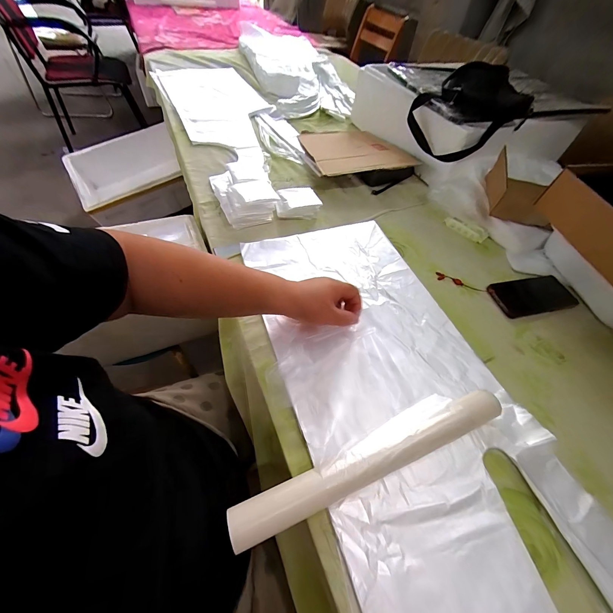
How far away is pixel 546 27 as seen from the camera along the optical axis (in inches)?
52.40

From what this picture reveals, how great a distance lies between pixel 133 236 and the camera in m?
0.325

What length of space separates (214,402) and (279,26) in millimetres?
2218

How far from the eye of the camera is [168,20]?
1396mm

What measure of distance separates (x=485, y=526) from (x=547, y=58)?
6.895 feet

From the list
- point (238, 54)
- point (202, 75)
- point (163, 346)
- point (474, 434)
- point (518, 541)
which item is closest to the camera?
point (518, 541)

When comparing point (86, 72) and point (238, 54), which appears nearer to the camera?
point (238, 54)

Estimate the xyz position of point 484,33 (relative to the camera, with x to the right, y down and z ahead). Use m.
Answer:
(1.039, -1.594, 1.624)

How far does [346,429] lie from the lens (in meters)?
0.363

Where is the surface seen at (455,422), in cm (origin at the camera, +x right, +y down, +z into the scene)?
(18.9, 14.7, 35.2)

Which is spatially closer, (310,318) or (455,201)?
(310,318)

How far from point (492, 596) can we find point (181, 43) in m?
2.008

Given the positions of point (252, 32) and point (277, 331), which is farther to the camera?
point (252, 32)

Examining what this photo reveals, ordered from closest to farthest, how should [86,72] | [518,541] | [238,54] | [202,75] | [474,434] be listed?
[518,541]
[474,434]
[202,75]
[238,54]
[86,72]

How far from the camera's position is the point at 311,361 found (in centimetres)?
40.0

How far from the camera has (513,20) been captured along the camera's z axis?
150.2 centimetres

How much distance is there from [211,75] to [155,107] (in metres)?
1.498

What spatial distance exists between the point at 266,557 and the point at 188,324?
408 mm

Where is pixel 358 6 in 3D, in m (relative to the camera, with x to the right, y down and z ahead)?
(0.373, -2.150, 1.992)

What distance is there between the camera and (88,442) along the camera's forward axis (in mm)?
180

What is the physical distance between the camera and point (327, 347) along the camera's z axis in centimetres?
40.9

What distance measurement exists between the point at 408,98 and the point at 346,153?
8.14 inches

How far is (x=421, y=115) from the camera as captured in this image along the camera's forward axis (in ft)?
2.292
